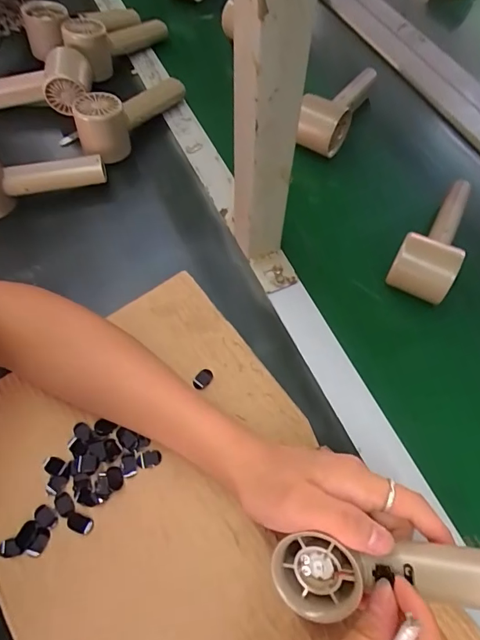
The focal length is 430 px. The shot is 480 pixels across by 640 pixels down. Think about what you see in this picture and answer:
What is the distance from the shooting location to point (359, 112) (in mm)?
574

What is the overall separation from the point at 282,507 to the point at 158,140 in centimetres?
45.1

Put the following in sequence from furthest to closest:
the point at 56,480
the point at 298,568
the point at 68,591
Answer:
1. the point at 56,480
2. the point at 68,591
3. the point at 298,568

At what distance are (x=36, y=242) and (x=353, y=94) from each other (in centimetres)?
42.9

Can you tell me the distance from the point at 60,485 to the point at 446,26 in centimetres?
91.7

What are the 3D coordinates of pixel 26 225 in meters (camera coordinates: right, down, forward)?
(-0.239, -0.106, 0.490)

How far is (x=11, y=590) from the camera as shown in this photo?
32.1cm

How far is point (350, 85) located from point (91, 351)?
47.2 cm

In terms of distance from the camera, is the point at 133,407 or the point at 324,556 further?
the point at 133,407

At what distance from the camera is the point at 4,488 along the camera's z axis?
352 millimetres

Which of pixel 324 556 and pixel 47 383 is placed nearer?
pixel 324 556

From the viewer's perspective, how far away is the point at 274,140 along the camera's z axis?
33.2cm

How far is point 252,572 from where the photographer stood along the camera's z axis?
32.4 centimetres

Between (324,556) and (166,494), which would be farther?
(166,494)

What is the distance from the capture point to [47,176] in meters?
0.477

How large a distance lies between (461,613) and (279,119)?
0.379m

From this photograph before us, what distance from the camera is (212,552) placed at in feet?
1.092

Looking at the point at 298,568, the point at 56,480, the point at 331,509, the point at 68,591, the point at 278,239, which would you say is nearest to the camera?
the point at 331,509

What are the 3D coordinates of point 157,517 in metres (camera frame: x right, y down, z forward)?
(-0.066, 0.159, 0.344)

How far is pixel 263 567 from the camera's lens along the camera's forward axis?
0.325 m

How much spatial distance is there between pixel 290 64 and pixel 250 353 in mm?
233

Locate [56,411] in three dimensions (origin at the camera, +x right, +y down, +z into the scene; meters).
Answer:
(-0.162, 0.081, 0.383)

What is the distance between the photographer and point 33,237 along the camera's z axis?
49.2cm
